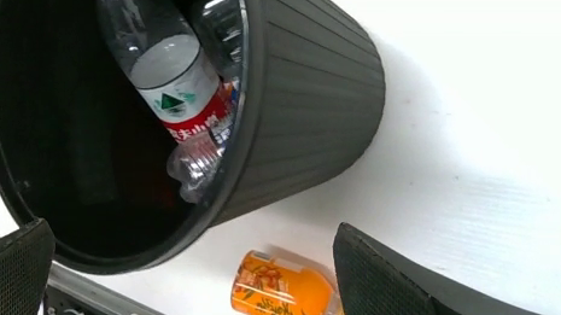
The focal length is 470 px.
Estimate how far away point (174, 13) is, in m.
0.35
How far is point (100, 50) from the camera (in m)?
0.39
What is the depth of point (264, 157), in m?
0.25
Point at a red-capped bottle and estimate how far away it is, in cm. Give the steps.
Position in the image: (152, 41)
Opposite edges: (116, 58), (181, 15)
Apparent size = sqrt((181 - 116)^2 + (58 - 15)^2) = 78 px
Physical size ≈ 5.9 cm
Distance from the camera = focal length * physical size / apparent size = 470 * 5.9 / 78 = 35.6 cm
